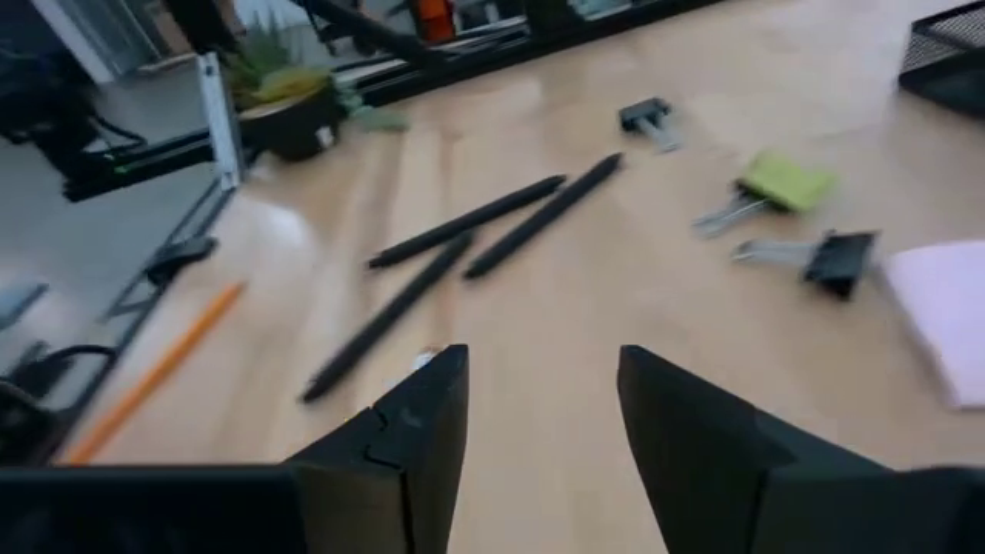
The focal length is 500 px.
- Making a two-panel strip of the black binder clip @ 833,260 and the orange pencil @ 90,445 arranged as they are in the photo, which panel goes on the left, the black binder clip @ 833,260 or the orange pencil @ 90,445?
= the orange pencil
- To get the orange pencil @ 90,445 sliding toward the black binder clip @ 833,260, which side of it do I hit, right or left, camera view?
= left
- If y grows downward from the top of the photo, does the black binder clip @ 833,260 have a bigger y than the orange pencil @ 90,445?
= no
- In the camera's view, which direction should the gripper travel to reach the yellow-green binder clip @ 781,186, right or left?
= right
